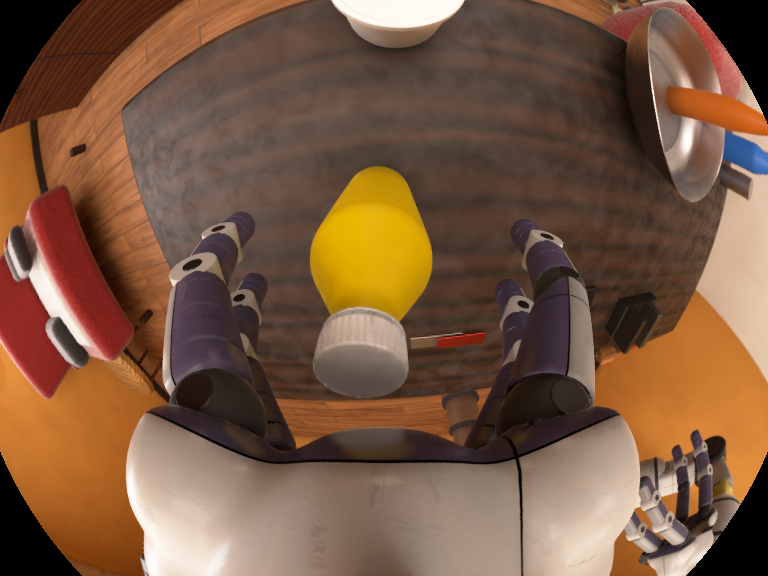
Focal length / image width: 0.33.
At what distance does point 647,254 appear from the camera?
0.303 m

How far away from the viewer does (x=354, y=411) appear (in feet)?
6.368

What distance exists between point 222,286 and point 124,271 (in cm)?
212.1

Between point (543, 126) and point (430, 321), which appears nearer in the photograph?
point (543, 126)

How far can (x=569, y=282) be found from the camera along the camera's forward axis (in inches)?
3.65

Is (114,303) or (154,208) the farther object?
(114,303)

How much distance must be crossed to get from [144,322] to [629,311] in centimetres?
246.0

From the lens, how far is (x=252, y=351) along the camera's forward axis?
141 mm

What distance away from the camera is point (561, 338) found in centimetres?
6.6

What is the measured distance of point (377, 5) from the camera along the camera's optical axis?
106mm

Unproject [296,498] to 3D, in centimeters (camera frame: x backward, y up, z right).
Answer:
(-2.7, -3.2, -1.3)

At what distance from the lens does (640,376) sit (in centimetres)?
104.7

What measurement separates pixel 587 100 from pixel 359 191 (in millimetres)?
335

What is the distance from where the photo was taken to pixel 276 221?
0.975 feet

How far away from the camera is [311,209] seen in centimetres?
28.9

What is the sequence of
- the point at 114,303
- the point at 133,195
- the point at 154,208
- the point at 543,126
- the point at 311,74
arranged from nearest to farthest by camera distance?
1. the point at 311,74
2. the point at 543,126
3. the point at 154,208
4. the point at 133,195
5. the point at 114,303

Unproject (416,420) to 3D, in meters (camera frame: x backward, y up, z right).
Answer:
(-2.042, -1.195, 0.293)

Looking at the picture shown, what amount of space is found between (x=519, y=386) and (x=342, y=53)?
314 millimetres

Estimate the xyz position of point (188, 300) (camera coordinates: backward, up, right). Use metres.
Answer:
(-0.075, -0.005, -0.074)

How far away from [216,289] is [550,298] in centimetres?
13.9

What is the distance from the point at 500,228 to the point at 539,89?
0.193 metres

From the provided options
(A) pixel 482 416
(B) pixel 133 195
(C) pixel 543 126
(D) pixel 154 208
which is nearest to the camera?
(A) pixel 482 416

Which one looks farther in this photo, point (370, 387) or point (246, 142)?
point (246, 142)
